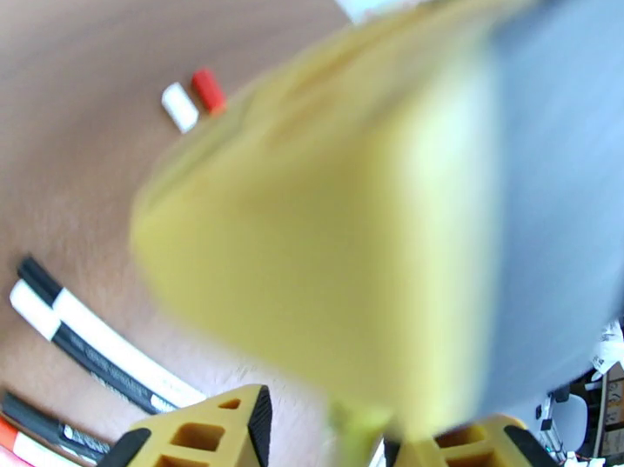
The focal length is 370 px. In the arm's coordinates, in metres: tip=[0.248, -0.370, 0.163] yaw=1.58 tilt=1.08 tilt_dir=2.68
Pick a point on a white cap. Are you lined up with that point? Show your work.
White cap: at (181, 108)
Going straight down, the gripper lands at: (172, 371)
Error right in the image ≈ -0.027 m, after correcting for the viewing angle (in raw pixels, the point is right of the landing spot)
Error up in the image ≈ 0.177 m
Image right, in the arm's axes = (cos(yaw), sin(yaw)) = (cos(1.58), sin(1.58)) = (-0.009, 1.000)
Image up, in the arm's axes = (-sin(yaw), cos(yaw)) = (-1.000, -0.009)
Move = error right · image right + error up · image up = -0.027 · (-0.009, 1.000) + 0.177 · (-1.000, -0.009) = (-0.177, -0.029) m
Goal = tip + move = (0.248, -0.370) + (-0.177, -0.029) = (0.071, -0.399) m
Length of the move = √((-0.177)² + (-0.029)²) = 0.179 m
Lined up (within 0.02 m)? 0.179 ≥ 0.02, so no
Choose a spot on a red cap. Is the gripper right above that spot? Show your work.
Red cap: at (207, 90)
Going straight down, the gripper lands at: (172, 371)
Error right in the image ≈ -0.011 m, after correcting for the viewing angle (in raw pixels, the point is right of the landing spot)
Error up in the image ≈ 0.203 m
Image right, in the arm's axes = (cos(yaw), sin(yaw)) = (cos(1.58), sin(1.58)) = (-0.009, 1.000)
Image up, in the arm's axes = (-sin(yaw), cos(yaw)) = (-1.000, -0.009)
Move = error right · image right + error up · image up = -0.011 · (-0.009, 1.000) + 0.203 · (-1.000, -0.009) = (-0.203, -0.013) m
Goal = tip + move = (0.248, -0.370) + (-0.203, -0.013) = (0.045, -0.383) m
Length of the move = √((-0.203)² + (-0.013)²) = 0.203 m
Lined up (within 0.02 m)? 0.203 ≥ 0.02, so no
